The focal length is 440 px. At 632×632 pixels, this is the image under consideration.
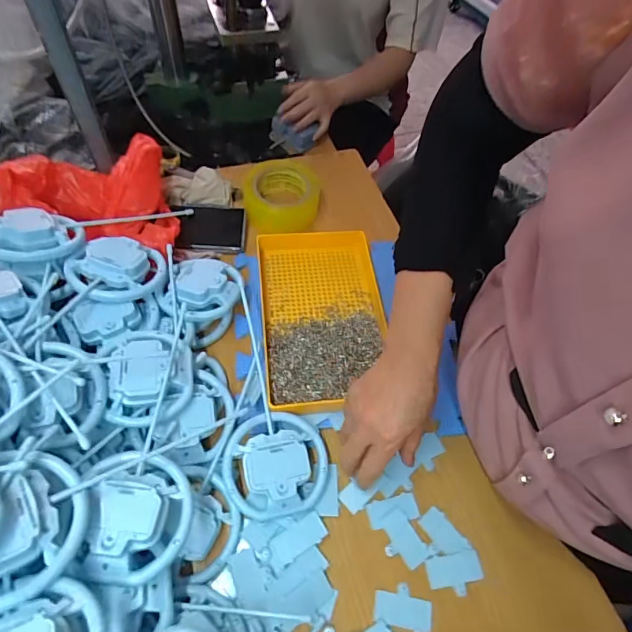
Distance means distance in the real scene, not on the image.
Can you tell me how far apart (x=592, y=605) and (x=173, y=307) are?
20.52 inches

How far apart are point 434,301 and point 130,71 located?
0.789 meters

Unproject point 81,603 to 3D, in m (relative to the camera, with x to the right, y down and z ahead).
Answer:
(-0.157, 0.193, 0.294)

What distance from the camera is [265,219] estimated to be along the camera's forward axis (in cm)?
65.5

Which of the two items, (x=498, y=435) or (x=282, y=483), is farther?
(x=282, y=483)

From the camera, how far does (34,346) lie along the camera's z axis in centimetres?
40.8

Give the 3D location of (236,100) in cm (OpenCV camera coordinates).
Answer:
(-14.9, -40.3, 81.9)

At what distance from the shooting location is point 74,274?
48.1 cm

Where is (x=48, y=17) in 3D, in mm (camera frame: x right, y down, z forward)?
(-266, -298, 435)

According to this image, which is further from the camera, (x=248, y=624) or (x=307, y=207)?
(x=307, y=207)

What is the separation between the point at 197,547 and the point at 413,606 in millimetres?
209

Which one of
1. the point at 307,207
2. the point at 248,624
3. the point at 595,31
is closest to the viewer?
the point at 595,31

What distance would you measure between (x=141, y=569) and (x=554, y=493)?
32.8 centimetres

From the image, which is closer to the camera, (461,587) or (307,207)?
(461,587)

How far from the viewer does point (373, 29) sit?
124.0 centimetres

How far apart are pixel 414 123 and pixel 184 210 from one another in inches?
90.90

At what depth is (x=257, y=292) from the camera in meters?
0.571

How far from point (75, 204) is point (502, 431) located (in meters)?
0.604

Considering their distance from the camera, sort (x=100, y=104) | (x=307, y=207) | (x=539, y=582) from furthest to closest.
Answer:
(x=100, y=104) > (x=307, y=207) > (x=539, y=582)

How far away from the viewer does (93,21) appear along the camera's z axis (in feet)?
2.634

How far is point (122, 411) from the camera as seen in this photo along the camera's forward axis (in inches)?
16.45

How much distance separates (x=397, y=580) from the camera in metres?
0.421

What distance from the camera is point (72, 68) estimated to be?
1.572 ft
